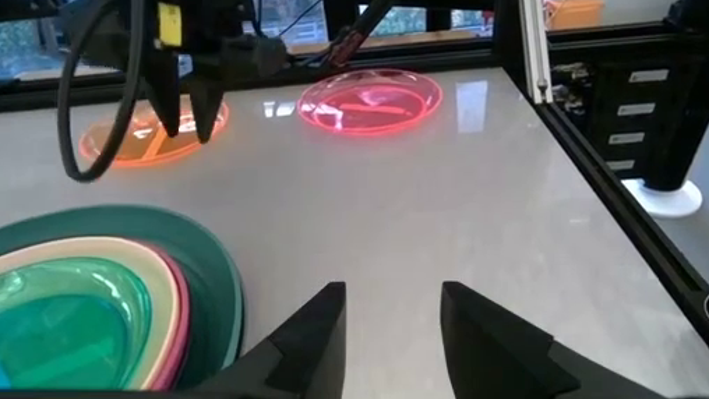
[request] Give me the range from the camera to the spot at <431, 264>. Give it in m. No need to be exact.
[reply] 0.30 m
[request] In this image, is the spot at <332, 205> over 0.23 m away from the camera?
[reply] yes
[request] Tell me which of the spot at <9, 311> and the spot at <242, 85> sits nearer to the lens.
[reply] the spot at <9, 311>
